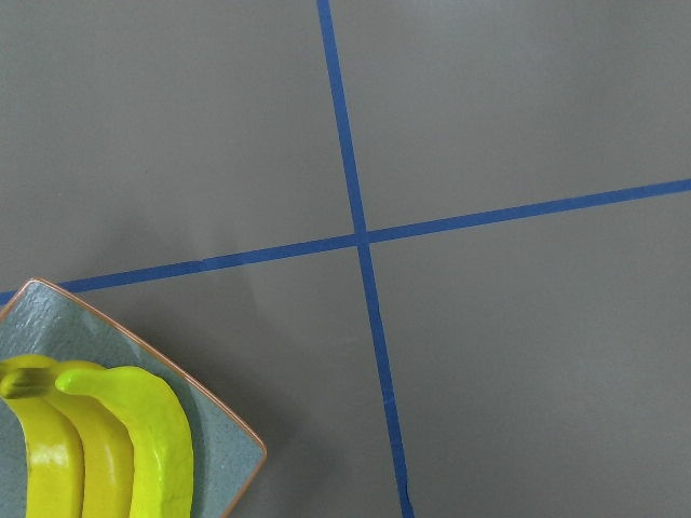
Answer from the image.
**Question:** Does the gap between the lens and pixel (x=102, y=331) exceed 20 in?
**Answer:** No.

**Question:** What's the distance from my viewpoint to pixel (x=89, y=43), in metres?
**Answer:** About 0.407 m.

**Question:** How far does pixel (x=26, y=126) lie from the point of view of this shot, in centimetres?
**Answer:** 40.4 cm.

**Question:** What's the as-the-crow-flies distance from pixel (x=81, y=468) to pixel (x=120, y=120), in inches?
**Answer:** 10.5 in or so.

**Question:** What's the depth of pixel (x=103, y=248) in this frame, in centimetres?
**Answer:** That's 40.8 cm.

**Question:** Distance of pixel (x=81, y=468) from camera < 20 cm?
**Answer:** No.

